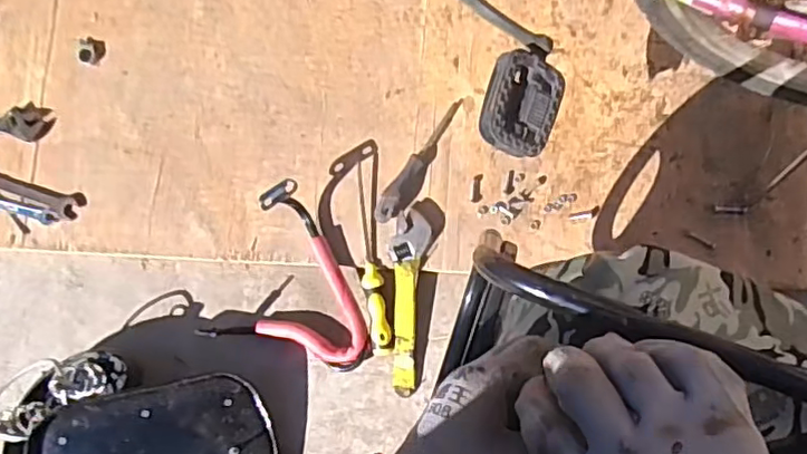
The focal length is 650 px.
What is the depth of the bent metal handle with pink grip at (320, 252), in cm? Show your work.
Edges: (288, 178), (215, 336)
Actual span across the view ~ 22.3 cm
Span in pixels = sqrt((288 - 215)**2 + (336 - 178)**2) = 174 px
Distance = focal length * actual span / span in pixels = 650 * 22.3 / 174 = 83.3 cm
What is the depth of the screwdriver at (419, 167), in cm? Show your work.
Edges: (463, 99), (374, 213)
Actual span across the view ~ 18.9 cm
Span in pixels = sqrt((463 - 374)**2 + (213 - 99)**2) = 145 px
Distance = focal length * actual span / span in pixels = 650 * 18.9 / 145 = 84.7 cm
